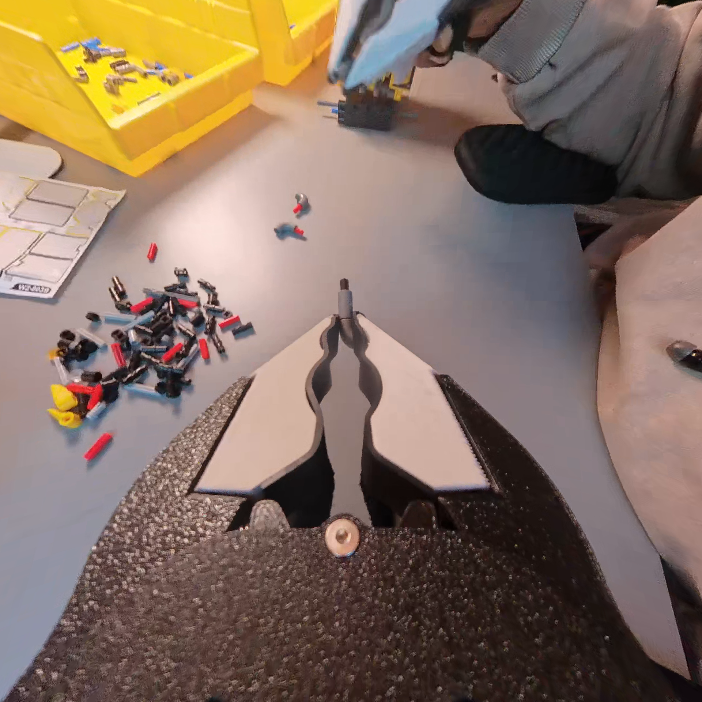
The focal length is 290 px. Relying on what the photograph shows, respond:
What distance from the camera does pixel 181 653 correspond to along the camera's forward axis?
0.040 metres

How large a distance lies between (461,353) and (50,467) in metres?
0.275

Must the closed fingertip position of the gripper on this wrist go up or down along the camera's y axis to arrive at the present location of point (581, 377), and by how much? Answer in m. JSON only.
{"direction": "down", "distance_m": 0.035}

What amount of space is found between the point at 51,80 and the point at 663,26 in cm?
49.7

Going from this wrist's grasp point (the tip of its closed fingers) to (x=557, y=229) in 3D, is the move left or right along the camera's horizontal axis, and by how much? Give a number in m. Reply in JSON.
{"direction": "right", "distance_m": 0.215}

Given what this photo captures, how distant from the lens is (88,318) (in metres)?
0.212

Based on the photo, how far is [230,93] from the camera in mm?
313

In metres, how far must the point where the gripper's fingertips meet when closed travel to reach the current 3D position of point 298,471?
0.096

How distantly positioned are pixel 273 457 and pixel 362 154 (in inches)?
14.66

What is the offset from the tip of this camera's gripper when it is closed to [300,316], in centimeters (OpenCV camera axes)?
(-4.0, -1.3, 8.1)

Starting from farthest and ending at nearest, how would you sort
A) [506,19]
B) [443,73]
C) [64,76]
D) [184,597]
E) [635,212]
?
[443,73] → [635,212] → [506,19] → [64,76] → [184,597]

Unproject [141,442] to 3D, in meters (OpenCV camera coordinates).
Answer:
(-0.129, 0.056, 0.181)

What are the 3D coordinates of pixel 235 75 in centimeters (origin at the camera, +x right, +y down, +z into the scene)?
(-12.1, -28.9, 30.8)

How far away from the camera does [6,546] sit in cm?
15.3

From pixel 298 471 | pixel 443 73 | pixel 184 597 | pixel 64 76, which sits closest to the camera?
pixel 184 597

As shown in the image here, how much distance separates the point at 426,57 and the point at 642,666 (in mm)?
354

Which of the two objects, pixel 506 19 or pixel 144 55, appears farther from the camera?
pixel 144 55

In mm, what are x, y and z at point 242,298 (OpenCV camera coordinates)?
(-87, -43, 237)

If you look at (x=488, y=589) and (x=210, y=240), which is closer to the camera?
(x=488, y=589)

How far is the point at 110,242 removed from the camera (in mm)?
251

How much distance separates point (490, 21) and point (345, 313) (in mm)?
291

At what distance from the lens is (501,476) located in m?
0.067

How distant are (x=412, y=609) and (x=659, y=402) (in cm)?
22.7

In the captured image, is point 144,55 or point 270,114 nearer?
point 270,114

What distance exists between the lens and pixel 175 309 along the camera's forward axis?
8.73 inches

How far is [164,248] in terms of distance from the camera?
253 mm

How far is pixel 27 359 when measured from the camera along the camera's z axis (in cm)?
19.9
